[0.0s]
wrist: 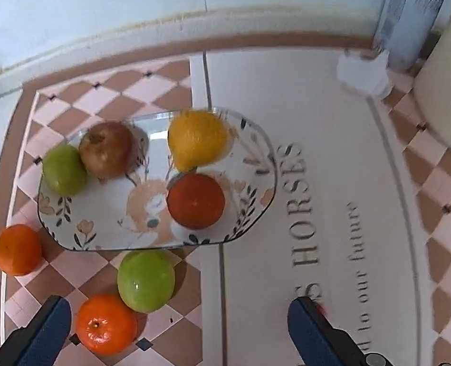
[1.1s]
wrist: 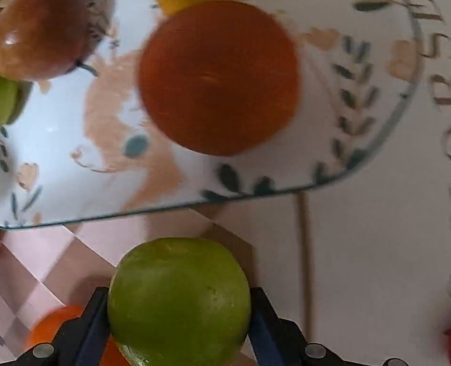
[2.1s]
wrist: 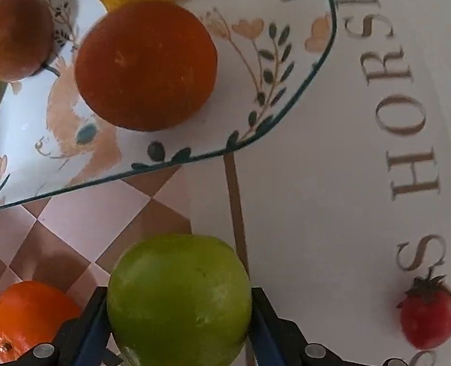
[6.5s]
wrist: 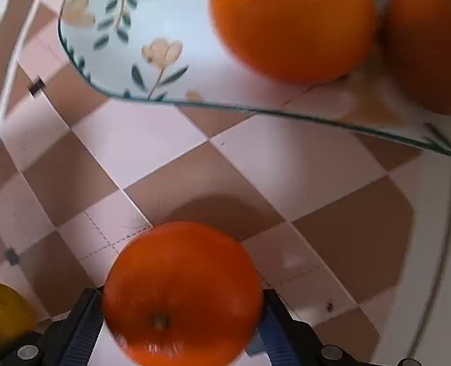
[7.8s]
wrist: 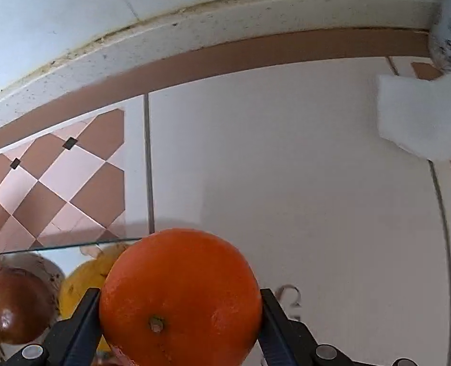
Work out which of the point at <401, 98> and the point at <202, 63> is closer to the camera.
The point at <401, 98>.
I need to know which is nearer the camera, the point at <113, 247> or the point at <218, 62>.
The point at <113, 247>.
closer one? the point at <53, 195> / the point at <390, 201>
The point at <390, 201>.
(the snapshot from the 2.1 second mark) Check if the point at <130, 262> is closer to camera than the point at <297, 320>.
Yes.
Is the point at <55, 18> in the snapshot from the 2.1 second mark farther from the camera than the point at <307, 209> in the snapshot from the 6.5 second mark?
Yes.
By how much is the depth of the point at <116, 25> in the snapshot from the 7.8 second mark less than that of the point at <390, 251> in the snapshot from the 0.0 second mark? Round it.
0.07 m.
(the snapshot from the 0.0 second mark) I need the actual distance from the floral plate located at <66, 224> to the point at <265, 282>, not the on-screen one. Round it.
0.24 m.
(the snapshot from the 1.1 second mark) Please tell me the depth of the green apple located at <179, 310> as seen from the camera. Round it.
0.08 m.
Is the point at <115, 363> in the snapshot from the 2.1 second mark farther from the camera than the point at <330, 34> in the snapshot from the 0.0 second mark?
No.
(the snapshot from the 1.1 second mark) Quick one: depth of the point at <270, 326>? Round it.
0.09 m.
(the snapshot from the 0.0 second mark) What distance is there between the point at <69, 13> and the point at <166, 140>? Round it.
0.26 m.
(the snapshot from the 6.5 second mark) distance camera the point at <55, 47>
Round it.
0.16 m.
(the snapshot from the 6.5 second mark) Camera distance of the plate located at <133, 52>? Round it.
0.14 m.
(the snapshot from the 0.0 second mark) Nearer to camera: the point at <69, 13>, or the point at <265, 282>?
The point at <265, 282>.
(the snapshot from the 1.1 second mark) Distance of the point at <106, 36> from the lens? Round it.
0.15 m.
